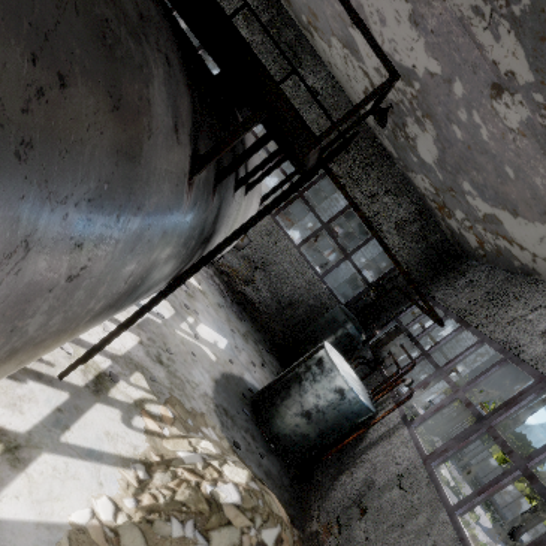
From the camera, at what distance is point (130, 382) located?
724cm

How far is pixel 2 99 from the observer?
1473mm

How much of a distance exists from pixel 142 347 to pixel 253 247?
8.61m

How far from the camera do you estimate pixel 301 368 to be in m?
10.4

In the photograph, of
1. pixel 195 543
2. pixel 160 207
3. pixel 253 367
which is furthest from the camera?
pixel 253 367

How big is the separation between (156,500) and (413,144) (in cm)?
1066

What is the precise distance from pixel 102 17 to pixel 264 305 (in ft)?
48.6

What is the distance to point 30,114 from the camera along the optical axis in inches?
63.8

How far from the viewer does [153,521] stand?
16.8 feet

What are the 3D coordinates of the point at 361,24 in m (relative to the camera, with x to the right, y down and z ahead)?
(0.64, -1.73, 3.54)

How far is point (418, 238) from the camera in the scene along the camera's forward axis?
16117 millimetres

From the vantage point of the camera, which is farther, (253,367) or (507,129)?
(253,367)

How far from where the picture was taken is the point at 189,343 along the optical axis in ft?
33.4

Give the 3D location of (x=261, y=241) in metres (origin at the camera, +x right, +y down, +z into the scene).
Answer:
(-0.35, -0.98, 16.48)

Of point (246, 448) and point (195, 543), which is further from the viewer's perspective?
point (246, 448)

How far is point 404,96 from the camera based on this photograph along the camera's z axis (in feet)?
35.9

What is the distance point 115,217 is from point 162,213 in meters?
0.80

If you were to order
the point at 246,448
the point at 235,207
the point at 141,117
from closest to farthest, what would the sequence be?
the point at 141,117 < the point at 235,207 < the point at 246,448

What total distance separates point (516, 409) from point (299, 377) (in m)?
4.45

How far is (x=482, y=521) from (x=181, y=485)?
38172mm

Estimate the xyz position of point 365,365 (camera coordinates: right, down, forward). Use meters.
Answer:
(2.70, 2.72, 13.45)

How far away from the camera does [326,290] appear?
1654cm

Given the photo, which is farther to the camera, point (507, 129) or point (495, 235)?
point (495, 235)
